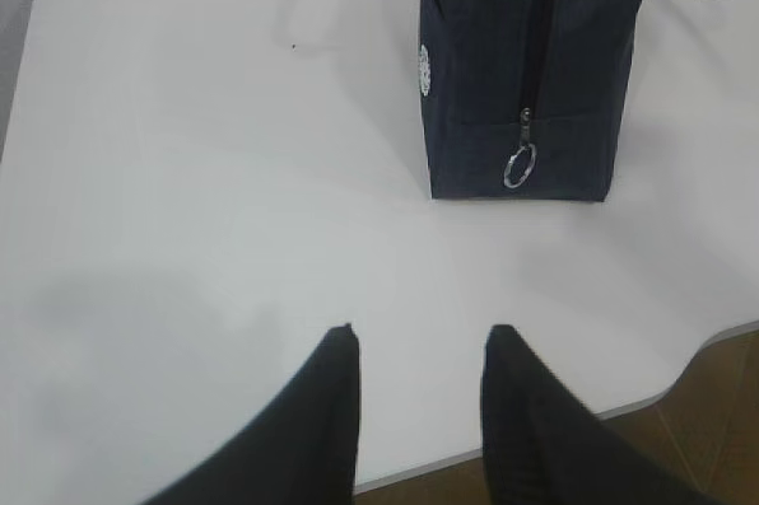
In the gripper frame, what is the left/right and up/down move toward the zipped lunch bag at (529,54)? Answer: Right 0.066 metres / up 0.027 metres.
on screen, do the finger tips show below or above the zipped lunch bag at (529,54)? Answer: Below.
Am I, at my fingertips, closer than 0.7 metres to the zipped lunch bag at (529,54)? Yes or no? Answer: Yes.
